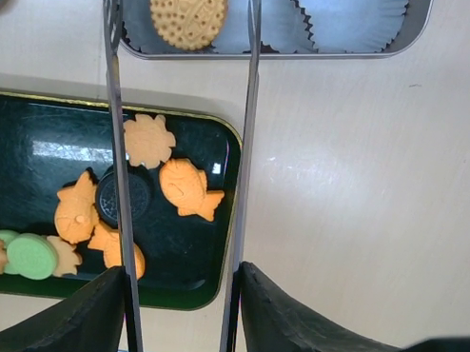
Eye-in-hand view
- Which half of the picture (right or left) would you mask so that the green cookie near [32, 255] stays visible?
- right
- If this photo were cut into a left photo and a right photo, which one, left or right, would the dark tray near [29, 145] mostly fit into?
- left
